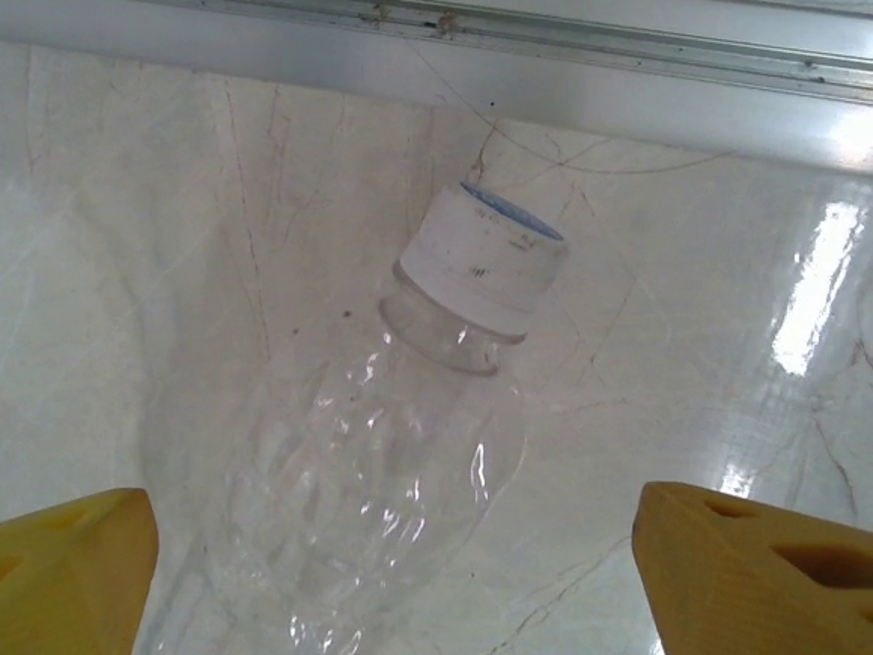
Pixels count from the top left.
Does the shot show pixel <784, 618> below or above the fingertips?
below
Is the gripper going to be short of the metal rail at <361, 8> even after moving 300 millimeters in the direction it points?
nope
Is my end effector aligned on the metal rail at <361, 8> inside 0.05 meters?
nope
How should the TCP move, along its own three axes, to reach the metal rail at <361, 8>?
8 millimeters to the left; 72 millimeters up; 110 millimeters forward
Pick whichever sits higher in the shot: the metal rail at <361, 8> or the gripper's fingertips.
the metal rail at <361, 8>
